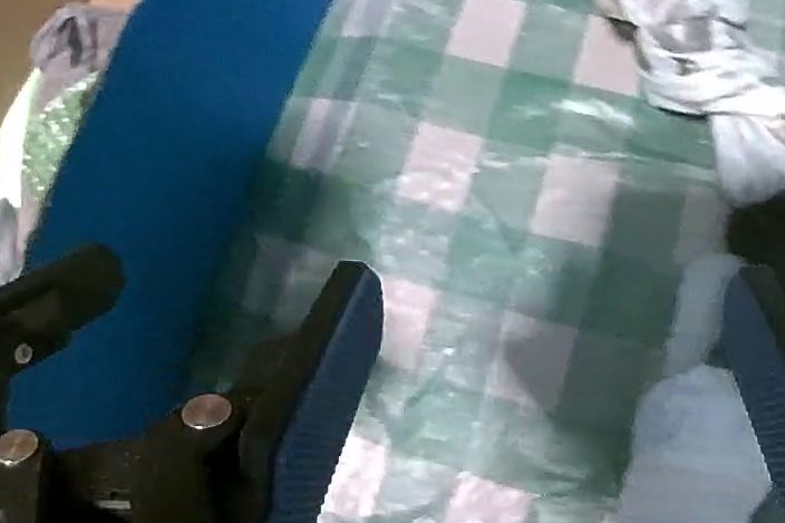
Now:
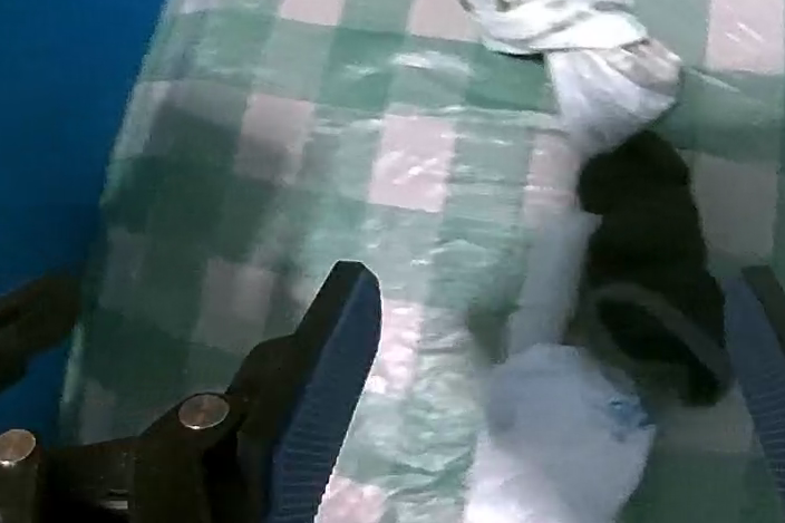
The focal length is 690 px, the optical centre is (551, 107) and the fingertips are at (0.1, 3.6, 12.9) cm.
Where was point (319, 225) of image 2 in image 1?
[481, 250]
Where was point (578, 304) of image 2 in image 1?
[720, 336]
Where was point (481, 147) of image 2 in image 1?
[640, 192]
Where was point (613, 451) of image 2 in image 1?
[751, 465]
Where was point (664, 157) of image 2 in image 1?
out of view
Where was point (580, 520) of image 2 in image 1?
out of view
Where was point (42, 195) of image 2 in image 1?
[194, 196]
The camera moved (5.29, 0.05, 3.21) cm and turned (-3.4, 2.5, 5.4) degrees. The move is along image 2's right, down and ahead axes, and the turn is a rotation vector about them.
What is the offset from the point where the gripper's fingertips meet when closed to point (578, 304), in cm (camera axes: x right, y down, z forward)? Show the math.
Match in image 1: (720, 336)
Lens distortion: too large to triangulate
Estimated depth: about 21.0 cm
Right of the camera: about 0.8 cm
Down from the camera: about 6.2 cm
Offset = (right, down, depth) - fingertips = (0.8, 6.2, 21.0) - (0.1, 3.6, 12.9) = (0.7, 2.6, 8.1) cm
Would closing now pinch that exact spot? no
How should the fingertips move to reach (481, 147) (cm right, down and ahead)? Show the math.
Match in image 1: (640, 192)
Lens distortion: small
Without the rotation = (640, 192) rotated by (3.4, -2.5, -5.4) degrees = (615, 143)
Parallax in x = 615 - 481 = 134 px
Pixels from centre = 615 - 551 = 64 px
Depth = (focal length * move right - pixels from centre * move ahead) / parallax = (690 * 5.29 - 64 * 3.21) / 134 = (3650.1 - 205.44) / 134 = 3444.66 / 134 = 25.7 cm
Right of the camera = (x - centre x) * depth / focal length = (481 - 551) * 25.7 / 690 = -2.6 cm
Down from the camera = (y - centre y) * depth / focal length = (147 - 107) * 25.7 / 690 = 1.5 cm
Offset = (right, down, depth) - fingertips = (-2.6, 1.5, 25.7) - (0.1, 3.6, 12.9) = (-2.7, -2.1, 12.8) cm
Would closing now pinch that exact spot? no
